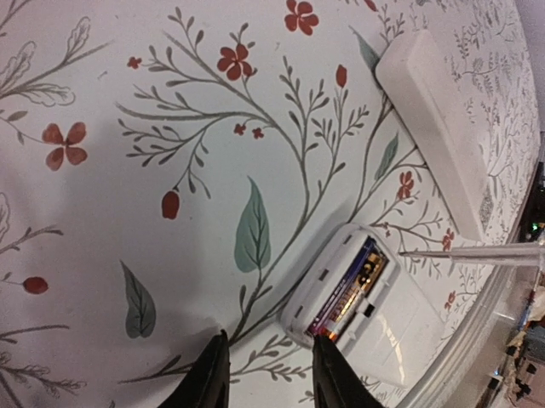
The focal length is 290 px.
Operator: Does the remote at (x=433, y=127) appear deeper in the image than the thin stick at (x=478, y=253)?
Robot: yes
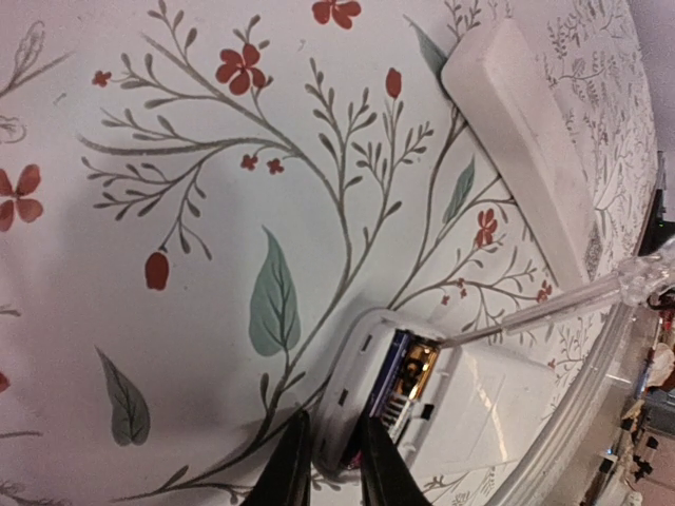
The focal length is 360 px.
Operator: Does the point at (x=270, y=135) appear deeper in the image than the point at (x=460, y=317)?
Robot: no
